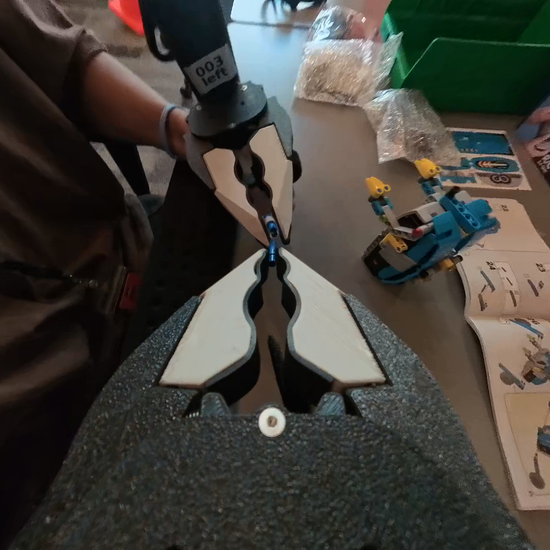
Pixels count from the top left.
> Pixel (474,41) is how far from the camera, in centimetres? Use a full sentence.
In camera coordinates, pixel (474,41) has a depth of 31.9 cm.
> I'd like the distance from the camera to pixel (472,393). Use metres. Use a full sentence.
From the viewpoint of this photo, pixel (472,393) is 0.255 m away.
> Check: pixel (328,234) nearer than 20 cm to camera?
no
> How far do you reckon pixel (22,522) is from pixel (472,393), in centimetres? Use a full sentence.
The distance of pixel (22,522) from pixel (472,393) is about 45.4 cm.
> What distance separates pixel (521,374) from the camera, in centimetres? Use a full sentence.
The estimated depth of pixel (521,374) from the camera is 25.3 cm.
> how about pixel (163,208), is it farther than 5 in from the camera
yes
